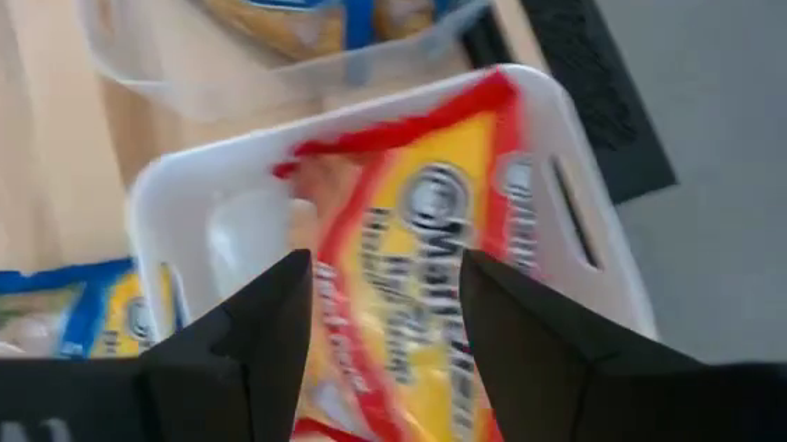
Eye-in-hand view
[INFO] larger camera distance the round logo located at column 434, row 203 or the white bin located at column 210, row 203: The white bin
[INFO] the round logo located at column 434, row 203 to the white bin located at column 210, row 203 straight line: 0.15 m
